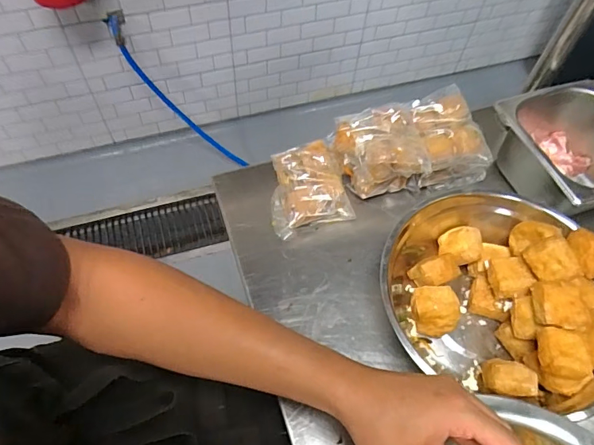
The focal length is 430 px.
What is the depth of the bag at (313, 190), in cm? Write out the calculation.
Edges: (291, 148), (315, 223)
True span ≈ 10.7 cm
Span in the image = √((315 - 291)² + (223 - 148)²) = 79 px
Distance from the camera = focal length × true span / span in the image = 430 × 10.7 / 79 = 58.2 cm
